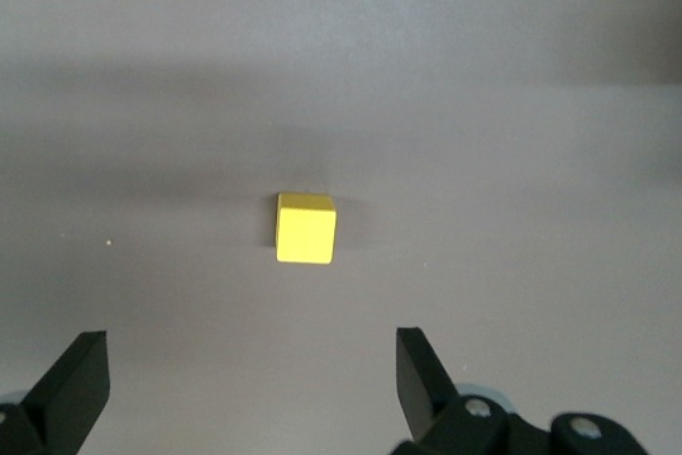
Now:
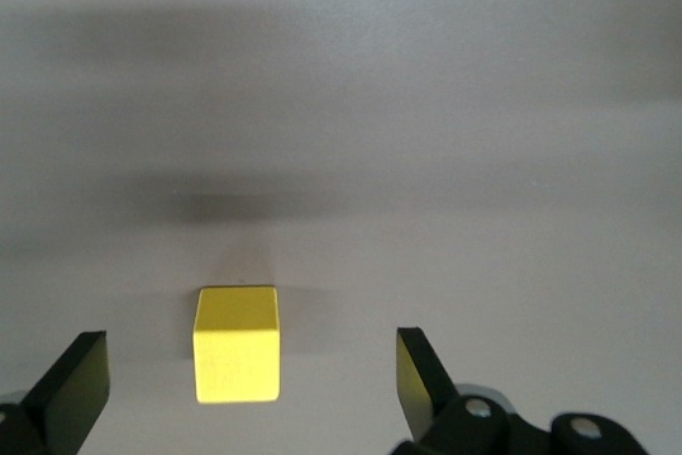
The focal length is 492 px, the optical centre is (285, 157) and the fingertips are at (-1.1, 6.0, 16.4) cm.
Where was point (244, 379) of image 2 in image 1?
[309, 246]
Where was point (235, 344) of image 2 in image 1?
[306, 218]
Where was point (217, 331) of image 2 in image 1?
[295, 209]
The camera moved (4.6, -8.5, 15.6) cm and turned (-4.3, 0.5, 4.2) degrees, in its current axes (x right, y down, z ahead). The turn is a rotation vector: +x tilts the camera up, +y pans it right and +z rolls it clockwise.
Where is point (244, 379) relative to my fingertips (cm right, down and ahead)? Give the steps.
Match in image 1: (309, 246)
Lens distortion: small
Corrected for the turn = (309, 246) rotated by (4.3, -0.5, -4.2) degrees = (310, 207)
Shift in y = 207 − 379 = -172 px
Pixels from centre = 207 − 157 = 50 px
Depth = (focal length × move down − pixels from centre × move ahead) / shift = (492 × (-8.5) − 50 × 15.6) / (-172) = (-4182 − 780) / (-172) = -4962 / (-172) = 28.8 cm
Right of the camera = (x − centre x) × depth / focal length = (244 − 285) × 28.8 / 492 = -2.4 cm
Down from the camera = (y − centre y) × depth / focal length = (379 − 157) × 28.8 / 492 = 13.0 cm
From the fingertips = (right, down, depth) − fingertips = (-2.4, 13.0, 28.8) − (-1.1, 6.0, 16.4) = (-1.3, 7.0, 12.4) cm
Between the fingers? no
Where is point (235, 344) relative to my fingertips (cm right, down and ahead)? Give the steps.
Match in image 1: (306, 218)
Lens distortion: small
Corrected for the turn = (306, 218) rotated by (4.3, -0.5, -4.2) degrees = (305, 179)
Shift in y = 179 − 344 = -165 px
Pixels from centre = 179 − 157 = 22 px
Depth = (focal length × move down − pixels from centre × move ahead) / shift = (492 × (-8.5) − 22 × 15.6) / (-165) = (-4182 − 343.2) / (-165) = -4525.2 / (-165) = 27.4 cm
Right of the camera = (x − centre x) × depth / focal length = (235 − 285) × 27.4 / 492 = -2.8 cm
Down from the camera = (y − centre y) × depth / focal length = (344 − 157) × 27.4 / 492 = 10.4 cm
From the fingertips = (right, down, depth) − fingertips = (-2.8, 10.4, 27.4) − (-1.1, 6.0, 16.4) = (-1.7, 4.4, 11.0) cm
Between the fingers? no
